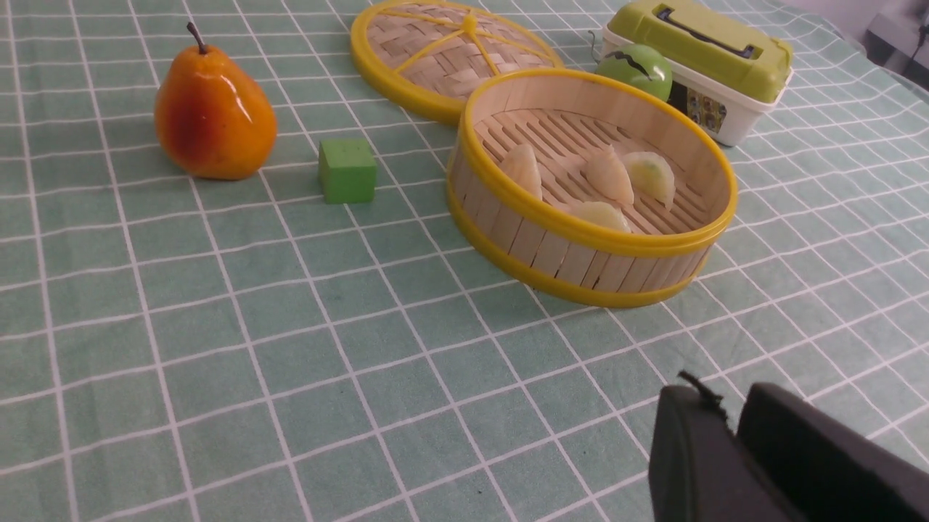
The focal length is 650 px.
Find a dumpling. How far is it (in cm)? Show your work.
Location: (649, 171)
Edge pixels: (623, 156), (674, 189)
Apparent size = √((674 - 623)² + (189 - 156)²) = 61 px
Actual size ≈ 5.2 cm
Depth = focal length · actual size / apparent size = 650 · 5.2 / 61 = 55.4 cm
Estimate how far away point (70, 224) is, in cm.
41.6
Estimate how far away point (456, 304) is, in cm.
45.0
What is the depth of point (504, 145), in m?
0.555
